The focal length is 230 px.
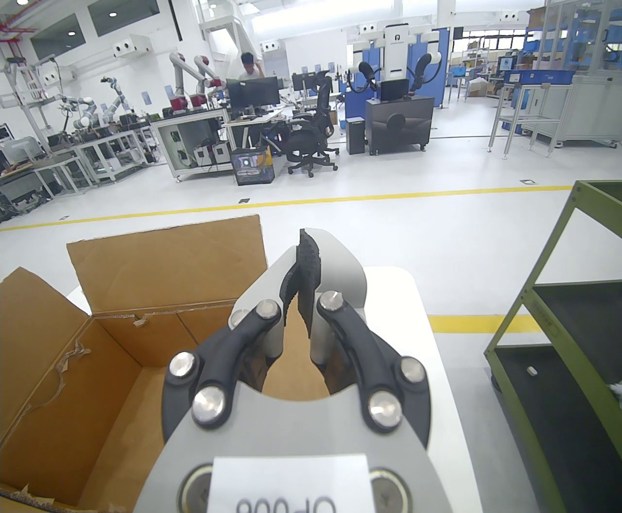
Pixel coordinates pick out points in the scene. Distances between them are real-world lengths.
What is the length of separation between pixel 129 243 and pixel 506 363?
117.8 cm

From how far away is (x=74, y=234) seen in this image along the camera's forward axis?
2.57m

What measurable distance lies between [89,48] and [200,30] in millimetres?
2604

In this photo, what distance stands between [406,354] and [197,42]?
6956 millimetres

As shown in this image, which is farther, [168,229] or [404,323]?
[404,323]

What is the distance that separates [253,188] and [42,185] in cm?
430.7

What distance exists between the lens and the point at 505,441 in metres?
0.69

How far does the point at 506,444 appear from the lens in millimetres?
681

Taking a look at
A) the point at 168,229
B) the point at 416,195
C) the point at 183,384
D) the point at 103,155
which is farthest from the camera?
the point at 103,155

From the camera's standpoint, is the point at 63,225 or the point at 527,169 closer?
the point at 527,169

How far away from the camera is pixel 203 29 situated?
4.84 m

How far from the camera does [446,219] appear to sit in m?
1.76

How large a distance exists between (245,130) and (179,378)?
3.35m

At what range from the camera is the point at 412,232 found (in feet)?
5.56

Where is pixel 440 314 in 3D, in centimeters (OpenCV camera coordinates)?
(69.4, 32.8, 112.6)

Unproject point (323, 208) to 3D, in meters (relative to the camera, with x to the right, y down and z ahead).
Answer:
(0.213, -0.374, 2.196)

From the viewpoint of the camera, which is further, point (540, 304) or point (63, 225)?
point (63, 225)

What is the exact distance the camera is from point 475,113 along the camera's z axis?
14.857 ft

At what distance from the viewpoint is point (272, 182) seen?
2.95 m

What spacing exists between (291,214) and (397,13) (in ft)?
18.81

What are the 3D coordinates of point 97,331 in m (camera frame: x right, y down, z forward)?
(-0.330, 0.135, 0.367)

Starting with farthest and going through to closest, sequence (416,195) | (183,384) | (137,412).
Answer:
(416,195) > (137,412) > (183,384)

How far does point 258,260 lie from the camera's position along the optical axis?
0.32 metres
